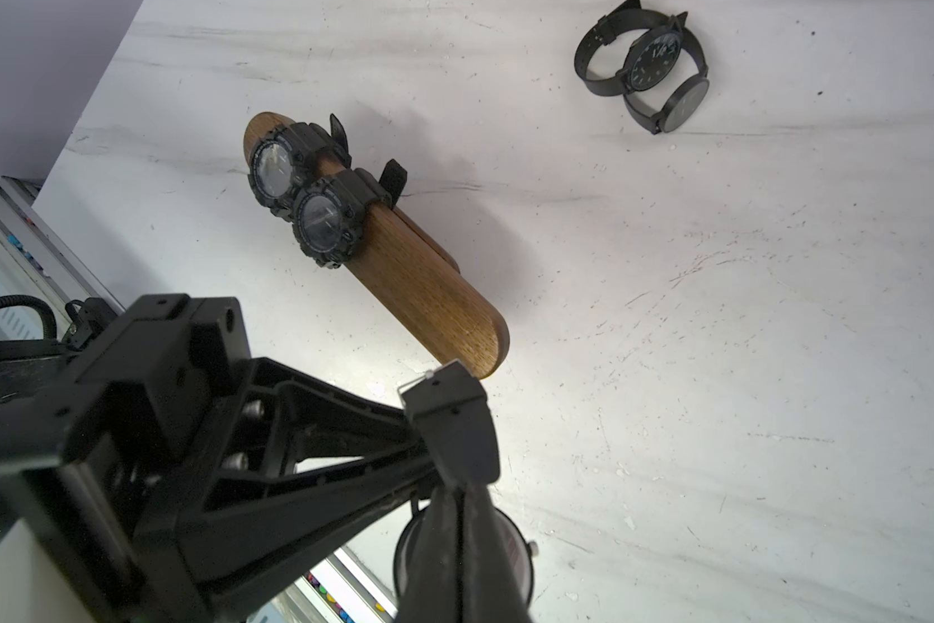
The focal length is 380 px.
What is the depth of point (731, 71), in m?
0.296
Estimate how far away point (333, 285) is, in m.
0.363
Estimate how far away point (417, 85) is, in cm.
35.3
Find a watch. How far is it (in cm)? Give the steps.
Location: (651, 56)
Edges: (602, 17), (664, 76)
Apparent size = √((664 - 602)² + (76 - 17)²) = 86 px
Actual size ≈ 6.6 cm
Depth = focal length · actual size / apparent size = 380 · 6.6 / 86 = 29.2 cm
